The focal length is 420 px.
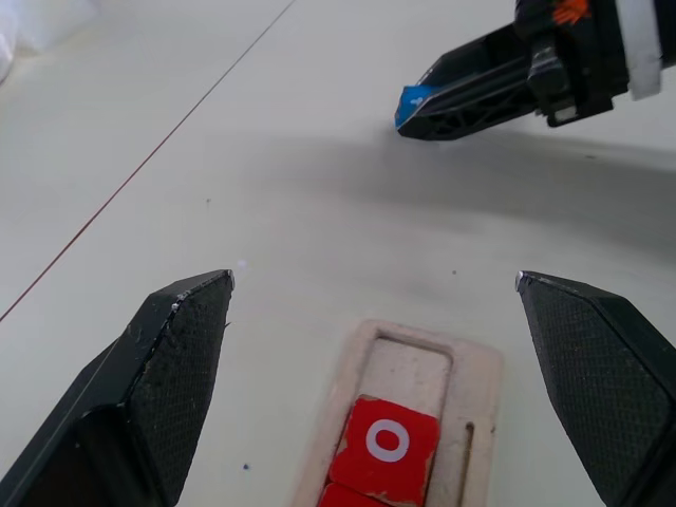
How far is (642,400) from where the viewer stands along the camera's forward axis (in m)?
0.06

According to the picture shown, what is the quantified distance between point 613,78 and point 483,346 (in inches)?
4.69

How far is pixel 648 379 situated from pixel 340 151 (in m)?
0.21

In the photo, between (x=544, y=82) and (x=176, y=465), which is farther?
(x=544, y=82)

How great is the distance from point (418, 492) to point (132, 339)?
0.11m

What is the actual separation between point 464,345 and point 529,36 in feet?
0.42

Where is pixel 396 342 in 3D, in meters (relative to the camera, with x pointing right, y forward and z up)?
(0.025, 0.176, -0.037)

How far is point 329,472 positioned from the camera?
0.15 metres

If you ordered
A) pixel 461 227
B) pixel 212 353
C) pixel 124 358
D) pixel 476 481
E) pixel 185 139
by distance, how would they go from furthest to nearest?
pixel 185 139 → pixel 461 227 → pixel 476 481 → pixel 212 353 → pixel 124 358

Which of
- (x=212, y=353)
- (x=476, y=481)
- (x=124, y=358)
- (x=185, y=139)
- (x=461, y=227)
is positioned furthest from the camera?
(x=185, y=139)

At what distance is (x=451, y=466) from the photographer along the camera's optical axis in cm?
14.4

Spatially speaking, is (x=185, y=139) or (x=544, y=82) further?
(x=185, y=139)

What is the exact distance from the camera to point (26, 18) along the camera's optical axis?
1.126 ft

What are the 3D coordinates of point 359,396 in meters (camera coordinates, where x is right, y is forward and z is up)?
(0.008, 0.156, -0.053)

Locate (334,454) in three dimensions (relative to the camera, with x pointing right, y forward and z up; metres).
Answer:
(-0.001, 0.151, -0.073)

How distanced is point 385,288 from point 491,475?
0.09 metres

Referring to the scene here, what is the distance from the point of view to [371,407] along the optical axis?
0.499 ft

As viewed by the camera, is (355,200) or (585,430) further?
(355,200)

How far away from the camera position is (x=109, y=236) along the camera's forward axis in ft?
0.76

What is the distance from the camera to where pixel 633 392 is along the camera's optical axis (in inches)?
2.48

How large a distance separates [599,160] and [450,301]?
120 mm

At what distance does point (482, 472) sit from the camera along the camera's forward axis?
0.14 metres

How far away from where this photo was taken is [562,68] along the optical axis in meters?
0.16
